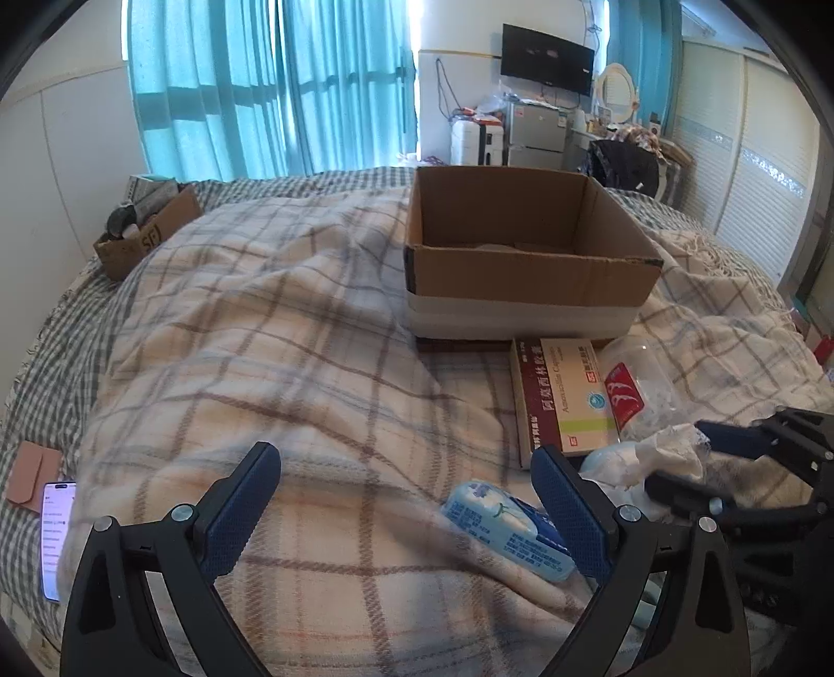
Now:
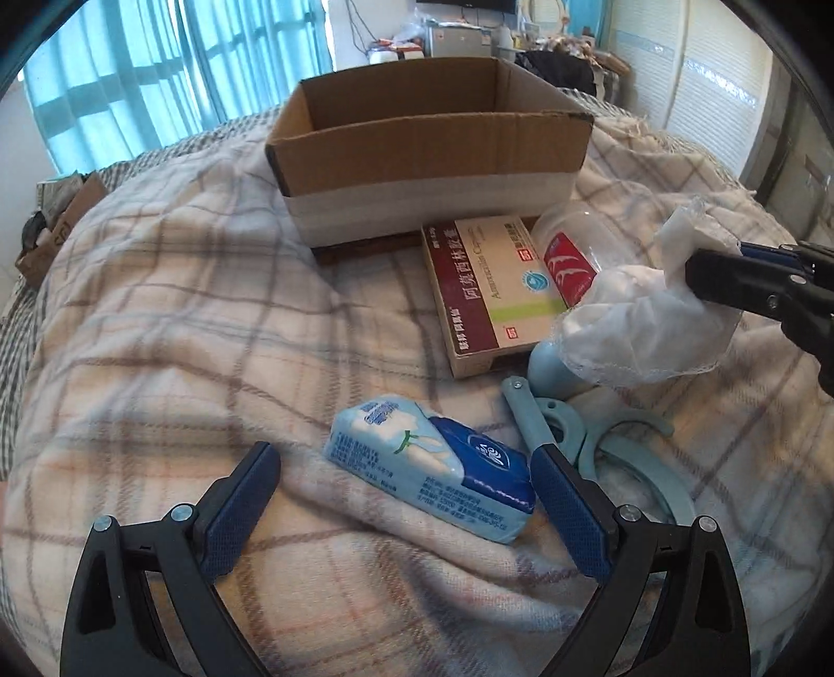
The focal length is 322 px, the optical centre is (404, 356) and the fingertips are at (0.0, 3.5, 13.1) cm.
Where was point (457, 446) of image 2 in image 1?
[531, 515]
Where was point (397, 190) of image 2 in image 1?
[502, 307]
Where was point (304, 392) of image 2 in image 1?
[414, 465]
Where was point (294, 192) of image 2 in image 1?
[420, 292]
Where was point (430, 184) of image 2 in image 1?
[529, 308]
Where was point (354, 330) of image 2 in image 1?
[450, 419]
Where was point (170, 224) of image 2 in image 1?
[291, 281]
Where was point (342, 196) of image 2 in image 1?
[458, 304]
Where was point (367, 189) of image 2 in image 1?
[479, 304]
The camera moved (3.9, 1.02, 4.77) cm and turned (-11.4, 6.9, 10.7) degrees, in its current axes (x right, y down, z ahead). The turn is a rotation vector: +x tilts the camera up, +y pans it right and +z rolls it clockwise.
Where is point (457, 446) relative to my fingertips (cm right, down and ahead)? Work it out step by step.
Same point in image 1: (531, 515)
Lens distortion: too large to triangulate
Depth by eye ≈ 10.4 cm
Right of the camera = (x − centre x) × depth / focal length = (457 − 404) × 10.4 / 322 = 1.7 cm
Down from the camera = (y − centre y) × depth / focal length = (446 − 356) × 10.4 / 322 = 2.9 cm
Offset = (right, down, depth) − fingertips = (1.7, 2.9, 10.4) − (0.0, 3.5, 13.1) = (1.7, -0.6, -2.7) cm
Between the fingers? maybe
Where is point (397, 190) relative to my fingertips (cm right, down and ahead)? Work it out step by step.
Same point in image 1: (502, 307)
Lens distortion: too large to triangulate
Depth by eye ≈ 18.3 cm
Right of the camera ≈ -0.4 cm
Down from the camera ≈ -10.5 cm
Offset = (right, down, depth) − fingertips = (-0.4, -10.5, 18.3) − (0.0, 3.5, 13.1) = (-0.4, -14.0, 5.2) cm
Between the fingers? no
